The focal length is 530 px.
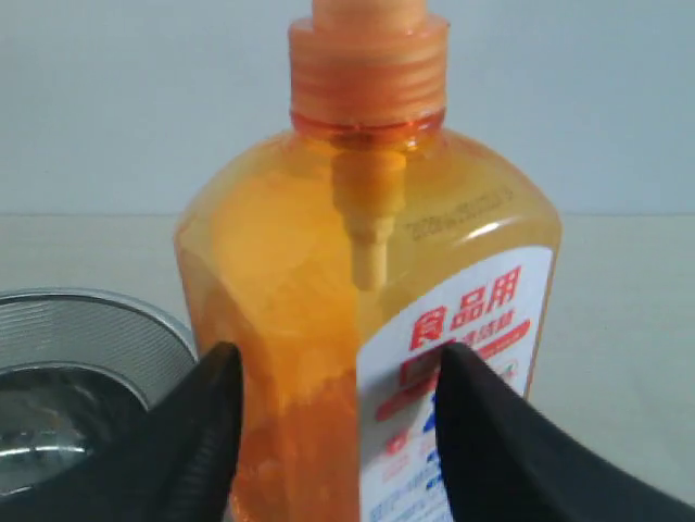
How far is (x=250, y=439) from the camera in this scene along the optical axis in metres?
0.124

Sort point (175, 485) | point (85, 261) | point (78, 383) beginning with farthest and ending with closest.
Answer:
point (85, 261), point (78, 383), point (175, 485)

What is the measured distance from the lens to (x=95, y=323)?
0.287 meters

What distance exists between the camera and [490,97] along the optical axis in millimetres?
461

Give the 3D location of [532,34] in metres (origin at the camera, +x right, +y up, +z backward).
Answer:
(0.150, 0.165, -0.434)

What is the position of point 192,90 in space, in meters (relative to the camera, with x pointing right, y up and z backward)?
(-0.136, 0.132, -0.480)

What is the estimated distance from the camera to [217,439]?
95 mm

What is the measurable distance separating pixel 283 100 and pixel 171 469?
0.435m

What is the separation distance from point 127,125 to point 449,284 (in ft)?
1.529

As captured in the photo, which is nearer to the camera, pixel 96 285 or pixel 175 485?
pixel 175 485

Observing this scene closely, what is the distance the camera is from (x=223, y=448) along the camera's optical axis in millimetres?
99

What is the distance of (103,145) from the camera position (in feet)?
1.687

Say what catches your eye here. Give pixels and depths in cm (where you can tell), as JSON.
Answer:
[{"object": "bottle", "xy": [325, 261]}, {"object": "strainer", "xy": [77, 326], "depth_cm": 28.9}]

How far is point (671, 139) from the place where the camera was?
1.525 feet

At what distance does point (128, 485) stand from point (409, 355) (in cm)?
6.3

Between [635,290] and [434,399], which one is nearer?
[434,399]

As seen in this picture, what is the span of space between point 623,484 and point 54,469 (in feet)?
0.835

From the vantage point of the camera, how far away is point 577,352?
34.7 cm
